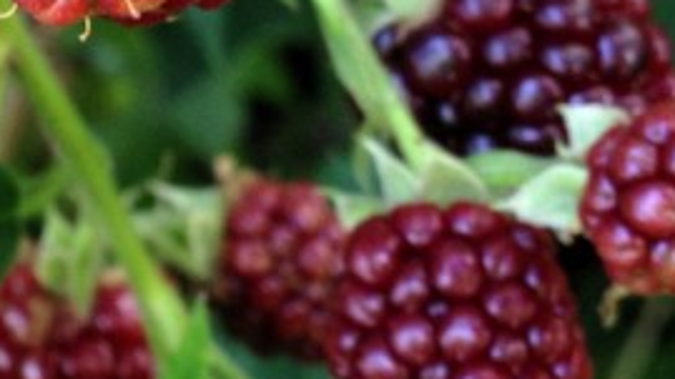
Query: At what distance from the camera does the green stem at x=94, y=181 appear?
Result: Roughly 0.192 m.
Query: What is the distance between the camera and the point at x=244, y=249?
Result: Roughly 0.202 m.
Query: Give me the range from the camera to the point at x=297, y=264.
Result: Roughly 0.200 m.
